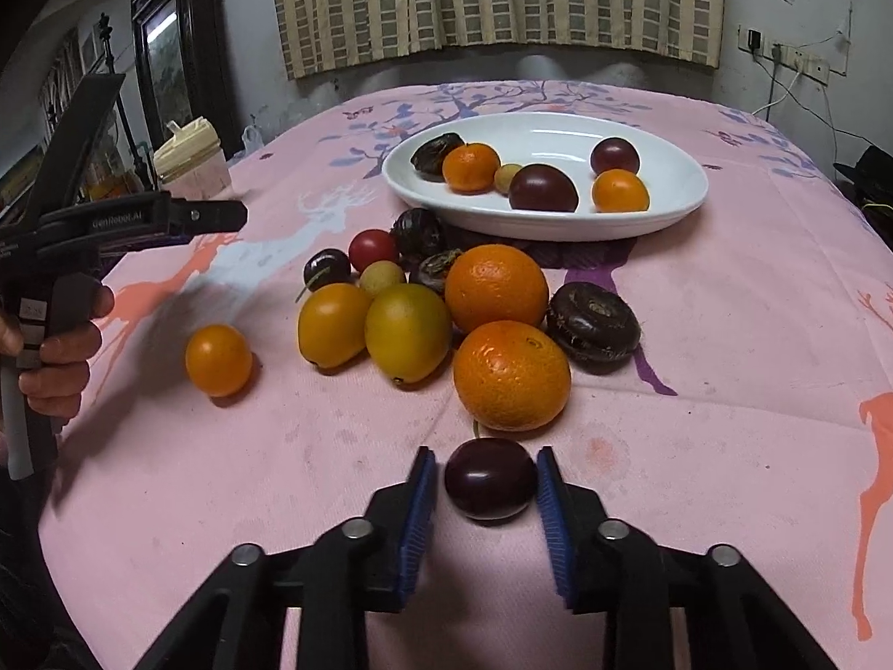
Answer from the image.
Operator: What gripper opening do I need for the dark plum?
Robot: about 1.1 in
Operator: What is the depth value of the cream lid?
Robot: about 10.3 in
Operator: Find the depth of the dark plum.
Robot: about 4.3 in
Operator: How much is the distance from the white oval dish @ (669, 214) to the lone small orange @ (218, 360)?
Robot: about 9.9 in
